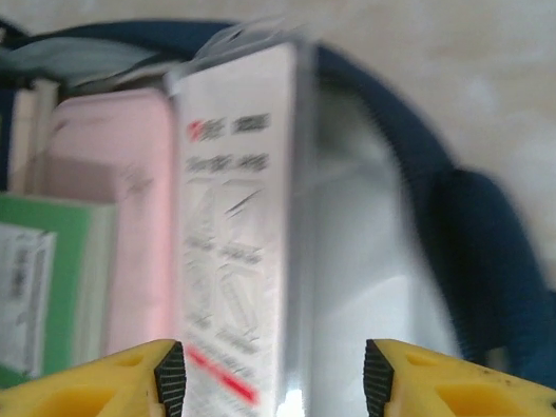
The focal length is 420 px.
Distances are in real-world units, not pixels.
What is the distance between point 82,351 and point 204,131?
0.375 feet

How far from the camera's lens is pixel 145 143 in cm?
19.6

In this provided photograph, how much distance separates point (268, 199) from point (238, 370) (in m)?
0.067

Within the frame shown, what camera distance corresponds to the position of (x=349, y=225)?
20.9 cm

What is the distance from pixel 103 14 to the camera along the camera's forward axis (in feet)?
0.944

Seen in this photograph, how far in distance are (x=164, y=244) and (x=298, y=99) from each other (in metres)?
0.098

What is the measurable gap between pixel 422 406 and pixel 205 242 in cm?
12.3

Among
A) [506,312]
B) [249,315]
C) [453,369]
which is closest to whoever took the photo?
[453,369]

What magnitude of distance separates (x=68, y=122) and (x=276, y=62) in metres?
0.135

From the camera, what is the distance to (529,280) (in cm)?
12.3

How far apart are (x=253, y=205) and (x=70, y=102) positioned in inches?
5.30

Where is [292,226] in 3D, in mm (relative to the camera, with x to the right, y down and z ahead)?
(5, 6, 144)

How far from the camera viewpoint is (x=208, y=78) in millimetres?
168

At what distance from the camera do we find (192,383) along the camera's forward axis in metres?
0.182

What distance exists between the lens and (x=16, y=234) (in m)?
0.193

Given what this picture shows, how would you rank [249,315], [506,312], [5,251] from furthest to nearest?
[5,251] > [249,315] > [506,312]

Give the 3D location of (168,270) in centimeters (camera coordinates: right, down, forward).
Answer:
(-5.1, 2.9, 19.4)

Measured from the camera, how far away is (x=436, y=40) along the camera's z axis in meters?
0.192

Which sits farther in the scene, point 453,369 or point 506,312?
point 506,312

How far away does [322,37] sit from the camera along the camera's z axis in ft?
0.710

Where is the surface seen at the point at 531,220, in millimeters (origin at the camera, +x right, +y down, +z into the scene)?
(107, 5, 175)

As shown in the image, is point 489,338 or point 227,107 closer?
point 489,338

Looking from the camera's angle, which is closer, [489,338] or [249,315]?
[489,338]
